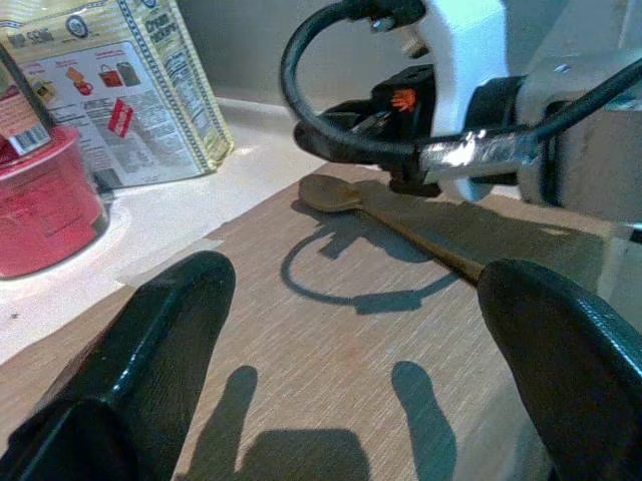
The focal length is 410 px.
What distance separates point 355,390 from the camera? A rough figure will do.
It's 7 in away.
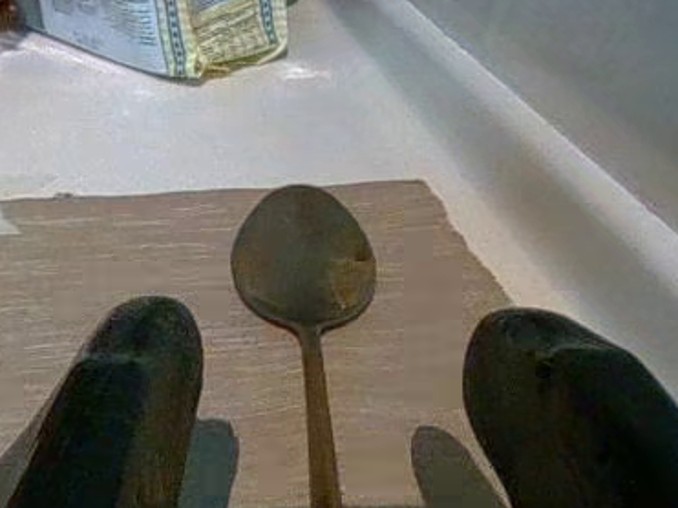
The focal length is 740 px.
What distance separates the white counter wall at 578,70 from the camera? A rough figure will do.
It's 9 in away.
